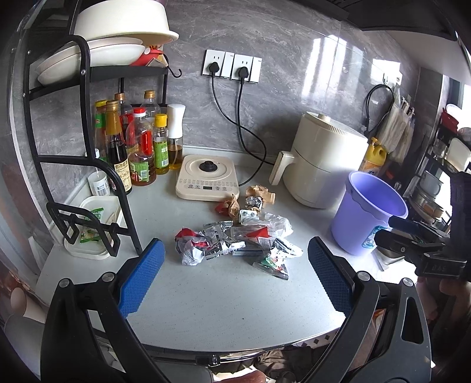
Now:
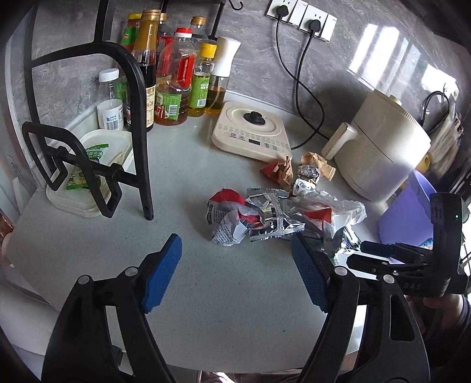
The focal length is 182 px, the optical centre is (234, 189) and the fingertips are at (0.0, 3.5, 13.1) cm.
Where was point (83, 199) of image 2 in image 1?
[93, 248]
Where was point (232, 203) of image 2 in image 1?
[187, 237]
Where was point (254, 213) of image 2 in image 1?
[203, 240]
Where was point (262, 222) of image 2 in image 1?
[210, 245]
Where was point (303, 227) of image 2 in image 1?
[244, 244]
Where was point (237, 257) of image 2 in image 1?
[201, 271]
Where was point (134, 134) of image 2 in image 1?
[120, 198]
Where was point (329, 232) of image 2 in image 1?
[266, 244]
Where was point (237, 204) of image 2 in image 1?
[191, 236]
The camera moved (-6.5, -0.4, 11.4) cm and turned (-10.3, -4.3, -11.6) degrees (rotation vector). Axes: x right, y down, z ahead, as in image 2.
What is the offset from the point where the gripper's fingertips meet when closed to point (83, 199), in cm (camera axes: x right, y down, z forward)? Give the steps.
In image 1: (93, 248)
Lens distortion: too large to triangulate
Depth ≈ 17.8 cm
Right of the camera ≈ -20.2 cm
Down from the camera ≈ 1.4 cm
From the fingertips = (right, down, depth) - fingertips = (-20.2, 1.4, 17.8) - (0.0, 3.5, 13.1) = (-20.2, -2.1, 4.7) cm
Between the fingers? no
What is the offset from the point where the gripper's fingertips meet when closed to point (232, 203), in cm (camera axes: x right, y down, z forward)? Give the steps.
In image 1: (187, 237)
Lens distortion: too large to triangulate
Depth ≈ 19.8 cm
Right of the camera = (x - centre x) × depth / focal length = (232 - 234) × 19.8 / 182 = -0.2 cm
Down from the camera = (y - centre y) × depth / focal length = (203 - 189) × 19.8 / 182 = 1.5 cm
From the fingertips = (right, down, depth) - fingertips = (-0.2, 1.5, 19.8) - (0.0, 3.5, 13.1) = (-0.2, -2.0, 6.7) cm
Between the fingers? no
